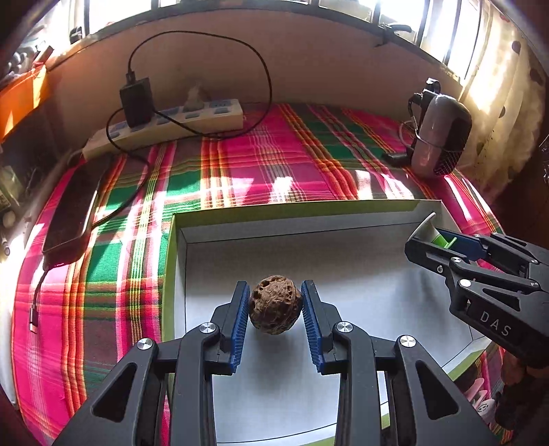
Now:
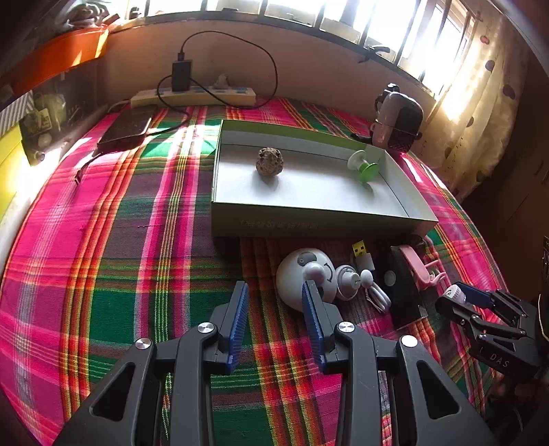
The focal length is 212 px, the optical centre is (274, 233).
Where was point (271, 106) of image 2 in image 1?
[268, 124]
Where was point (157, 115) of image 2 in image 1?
[111, 174]
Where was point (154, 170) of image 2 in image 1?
[103, 314]
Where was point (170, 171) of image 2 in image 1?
[123, 317]
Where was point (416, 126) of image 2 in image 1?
[465, 140]
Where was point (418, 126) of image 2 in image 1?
[466, 138]
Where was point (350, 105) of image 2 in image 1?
[369, 101]
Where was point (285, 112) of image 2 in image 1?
[288, 131]
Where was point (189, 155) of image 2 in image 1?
[143, 278]
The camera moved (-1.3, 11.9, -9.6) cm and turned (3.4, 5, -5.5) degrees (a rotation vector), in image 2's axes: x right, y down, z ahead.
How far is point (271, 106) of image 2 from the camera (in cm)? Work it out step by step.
Match in image 1: (268, 124)
Lens distortion: too large to triangulate
Depth ≈ 39.2 cm
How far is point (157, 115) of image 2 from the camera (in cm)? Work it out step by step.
Match in image 1: (111, 174)
Lens distortion: too large to triangulate
Depth ≈ 28.5 cm
